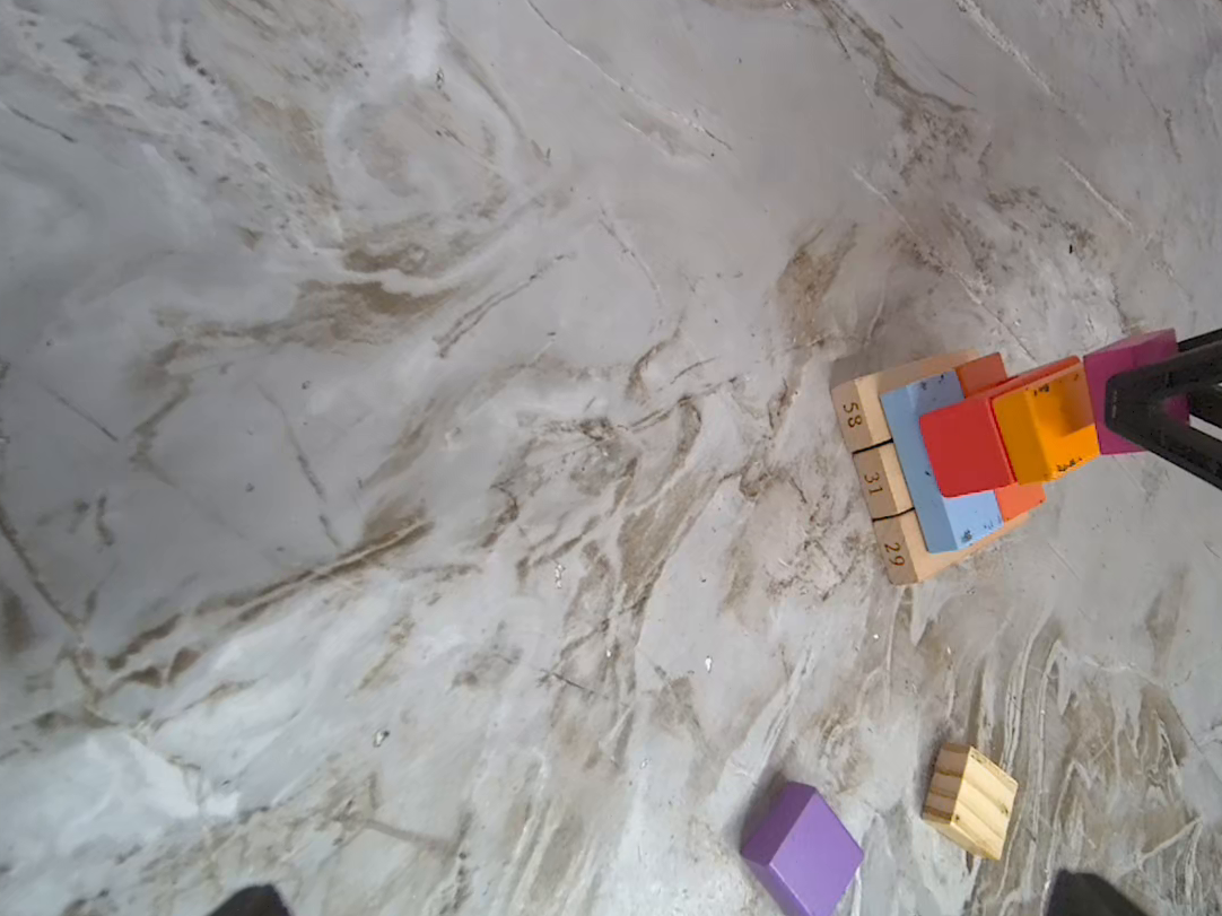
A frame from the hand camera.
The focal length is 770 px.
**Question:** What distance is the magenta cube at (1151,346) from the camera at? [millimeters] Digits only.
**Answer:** 229

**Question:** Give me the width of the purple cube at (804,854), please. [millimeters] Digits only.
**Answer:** 35

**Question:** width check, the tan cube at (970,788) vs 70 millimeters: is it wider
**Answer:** nope

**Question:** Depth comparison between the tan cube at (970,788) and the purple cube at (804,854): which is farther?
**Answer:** tan cube

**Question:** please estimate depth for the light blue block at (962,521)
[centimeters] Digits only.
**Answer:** 28.6

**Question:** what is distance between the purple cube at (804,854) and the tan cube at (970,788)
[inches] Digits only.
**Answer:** 3.2

